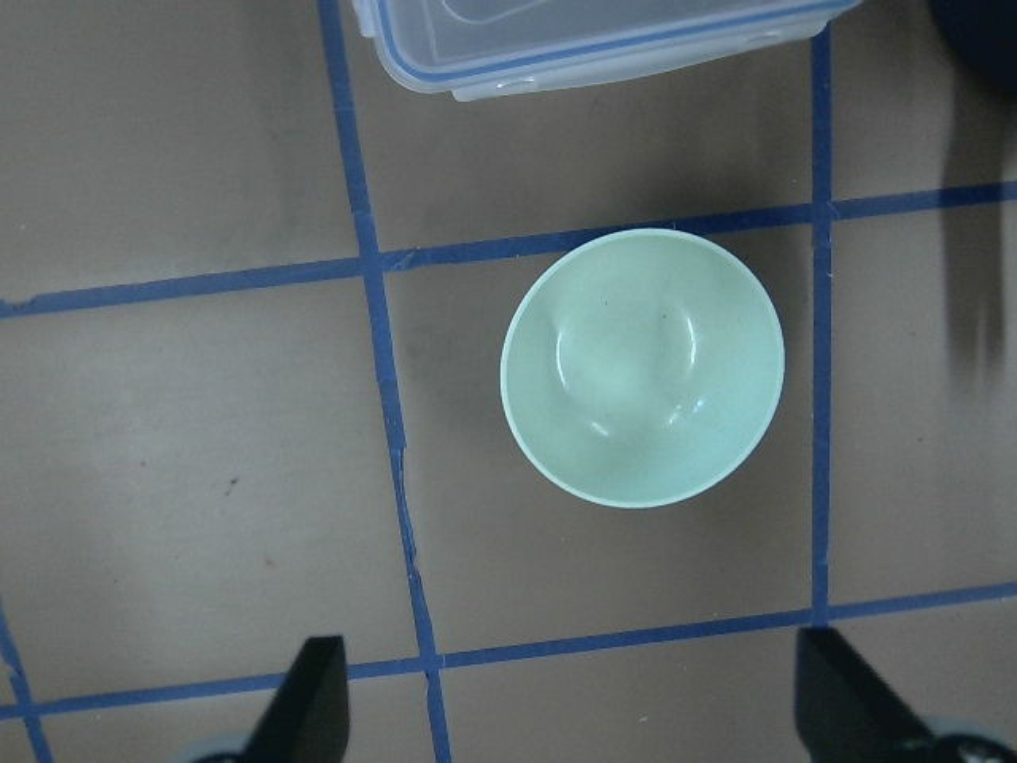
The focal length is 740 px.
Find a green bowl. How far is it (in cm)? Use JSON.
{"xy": [644, 350], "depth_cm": 39.6}
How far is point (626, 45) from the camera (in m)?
0.29
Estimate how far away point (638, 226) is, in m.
0.39
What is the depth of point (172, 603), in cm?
43.1
